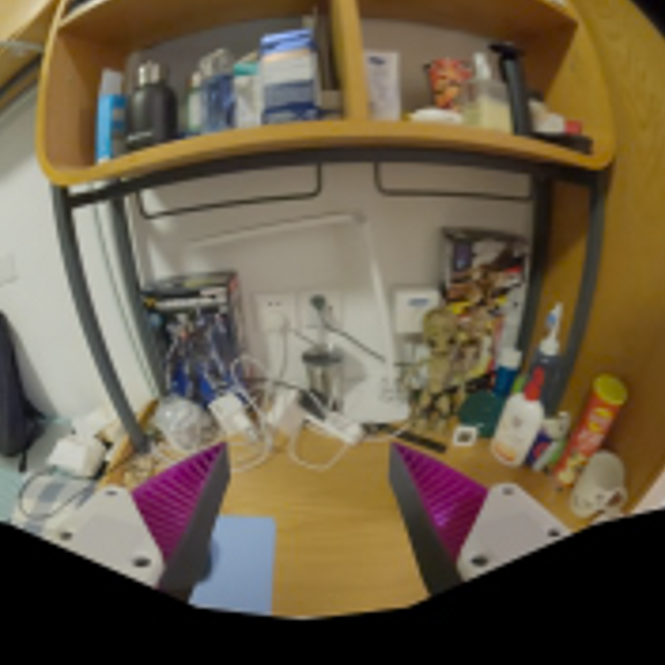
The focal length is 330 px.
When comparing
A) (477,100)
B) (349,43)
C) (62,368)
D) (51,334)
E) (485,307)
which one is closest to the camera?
(349,43)

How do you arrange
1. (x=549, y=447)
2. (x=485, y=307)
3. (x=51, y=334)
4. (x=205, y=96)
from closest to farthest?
(x=205, y=96) < (x=549, y=447) < (x=485, y=307) < (x=51, y=334)

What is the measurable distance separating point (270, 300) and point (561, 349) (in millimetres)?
633

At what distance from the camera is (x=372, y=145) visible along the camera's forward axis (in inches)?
16.95

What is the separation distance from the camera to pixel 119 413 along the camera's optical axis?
530mm

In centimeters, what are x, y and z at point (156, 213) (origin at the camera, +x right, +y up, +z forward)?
(-28.5, 19.5, 46.2)

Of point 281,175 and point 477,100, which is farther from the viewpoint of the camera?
point 281,175

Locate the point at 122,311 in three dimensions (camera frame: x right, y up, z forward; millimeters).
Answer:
(-472, 44, 640)

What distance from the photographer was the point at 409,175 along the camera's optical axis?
0.570 m

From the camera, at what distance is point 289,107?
300 millimetres

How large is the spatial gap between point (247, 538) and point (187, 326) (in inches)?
16.20

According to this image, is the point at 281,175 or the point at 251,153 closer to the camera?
the point at 251,153

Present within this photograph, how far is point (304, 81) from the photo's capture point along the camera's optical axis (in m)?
0.284

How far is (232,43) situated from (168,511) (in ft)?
2.228

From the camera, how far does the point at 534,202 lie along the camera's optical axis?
0.585 metres

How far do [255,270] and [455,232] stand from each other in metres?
0.410

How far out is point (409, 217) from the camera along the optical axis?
611 mm

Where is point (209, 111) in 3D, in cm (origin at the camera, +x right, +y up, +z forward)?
(-14.6, 27.3, 32.0)

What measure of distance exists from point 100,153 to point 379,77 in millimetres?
389

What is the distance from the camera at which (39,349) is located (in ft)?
2.327

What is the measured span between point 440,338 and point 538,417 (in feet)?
0.788

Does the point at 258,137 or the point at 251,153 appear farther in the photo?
the point at 251,153

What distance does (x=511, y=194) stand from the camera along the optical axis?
59.0 centimetres
